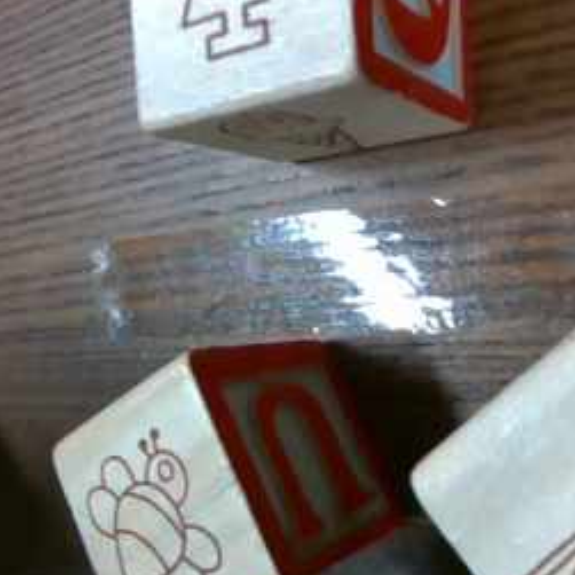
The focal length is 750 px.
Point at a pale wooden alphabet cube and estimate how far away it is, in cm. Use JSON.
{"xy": [221, 470], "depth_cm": 8.3}
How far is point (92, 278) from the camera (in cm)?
13.8
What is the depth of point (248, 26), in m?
0.076
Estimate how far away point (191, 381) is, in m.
0.085
